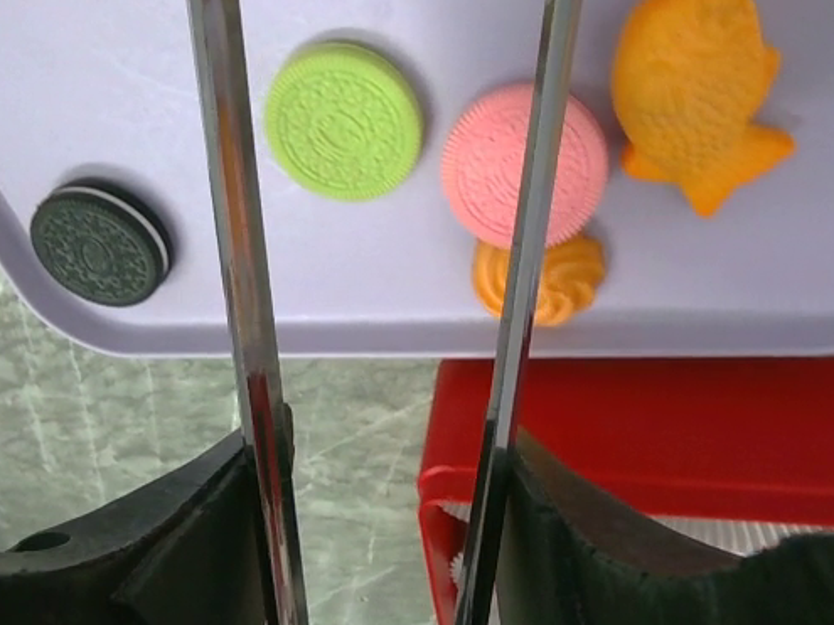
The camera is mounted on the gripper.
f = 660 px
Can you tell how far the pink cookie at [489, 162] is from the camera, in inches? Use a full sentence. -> The pink cookie at [489, 162] has a depth from the camera of 7.0 in.
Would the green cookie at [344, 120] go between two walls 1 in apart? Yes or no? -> No.
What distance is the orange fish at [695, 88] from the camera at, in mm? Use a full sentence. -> In camera coordinates, the orange fish at [695, 88] has a depth of 151 mm.
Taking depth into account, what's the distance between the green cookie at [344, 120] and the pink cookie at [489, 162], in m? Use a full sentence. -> Measured in 3D, the distance from the green cookie at [344, 120] to the pink cookie at [489, 162] is 0.041 m.
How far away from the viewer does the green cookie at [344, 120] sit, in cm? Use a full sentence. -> The camera sees the green cookie at [344, 120] at a depth of 17.8 cm.
